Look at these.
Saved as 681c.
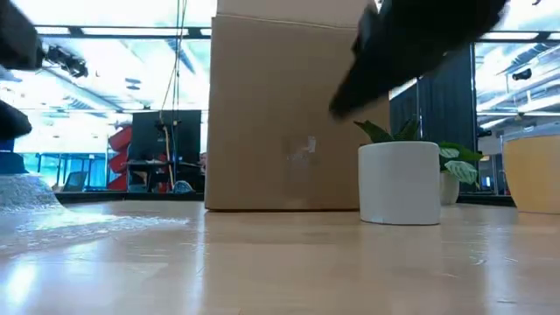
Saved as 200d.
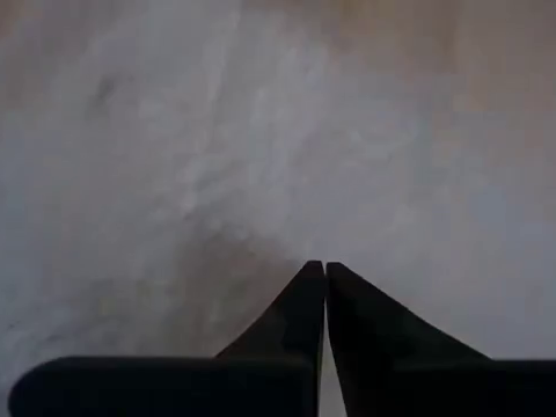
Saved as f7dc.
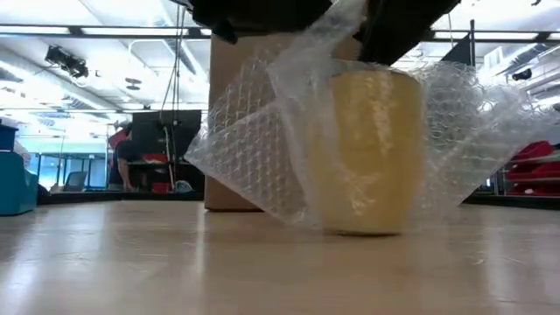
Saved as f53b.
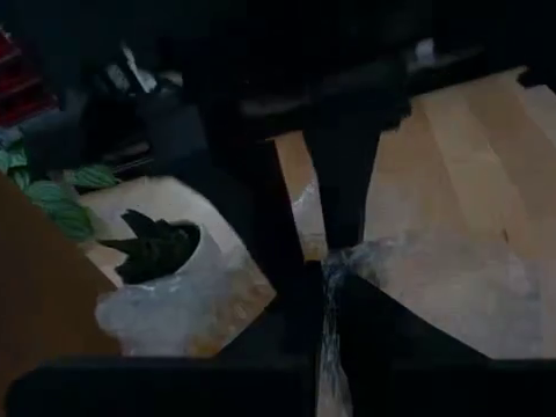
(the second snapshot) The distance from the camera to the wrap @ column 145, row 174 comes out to 12.8 centimeters.
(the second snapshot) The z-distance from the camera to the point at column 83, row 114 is 12.7 centimeters.
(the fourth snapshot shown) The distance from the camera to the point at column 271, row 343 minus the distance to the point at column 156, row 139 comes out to -6.5 centimeters.
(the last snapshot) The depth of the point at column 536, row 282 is 22.9 centimeters.
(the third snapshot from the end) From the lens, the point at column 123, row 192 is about 12.6 centimeters away.
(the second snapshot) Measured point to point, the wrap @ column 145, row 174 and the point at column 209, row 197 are 2.3 centimeters apart.
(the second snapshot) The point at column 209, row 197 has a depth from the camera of 13.0 centimeters.
